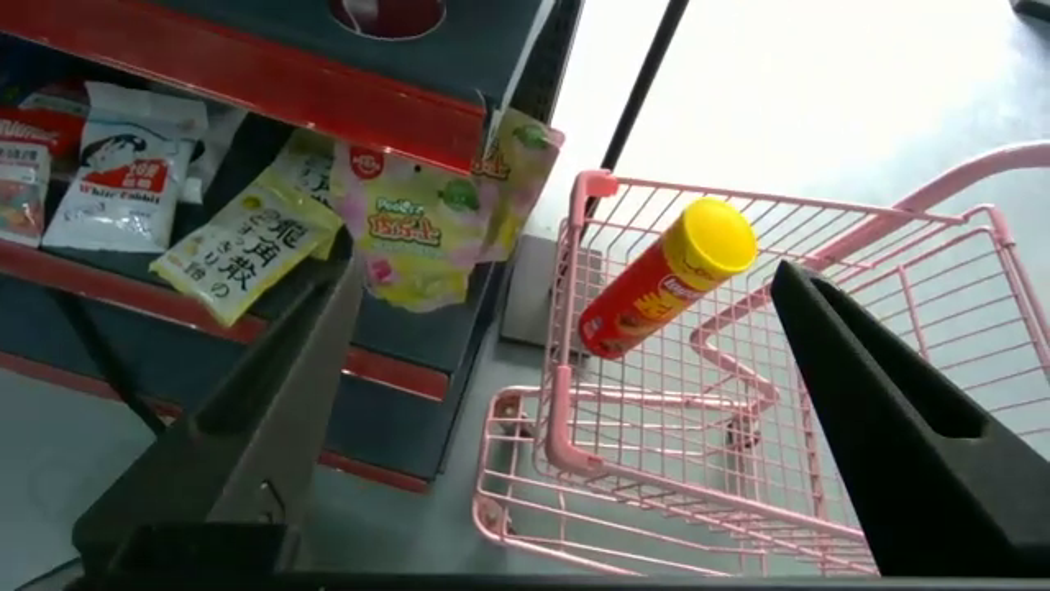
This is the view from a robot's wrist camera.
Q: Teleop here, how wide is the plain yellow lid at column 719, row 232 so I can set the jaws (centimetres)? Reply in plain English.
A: The width across the plain yellow lid at column 719, row 232 works out to 6.6 cm.
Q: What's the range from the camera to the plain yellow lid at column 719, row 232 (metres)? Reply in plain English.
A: The distance from the camera to the plain yellow lid at column 719, row 232 is 0.427 m.
